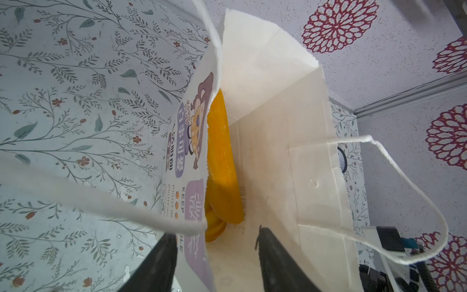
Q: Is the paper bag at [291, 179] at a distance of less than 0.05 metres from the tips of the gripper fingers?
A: No
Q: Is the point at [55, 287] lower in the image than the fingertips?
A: Yes
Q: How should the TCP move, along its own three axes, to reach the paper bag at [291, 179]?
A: 0.081 metres right / 0.028 metres down / 0.085 metres forward
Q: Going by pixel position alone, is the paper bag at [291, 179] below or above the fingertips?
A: Above
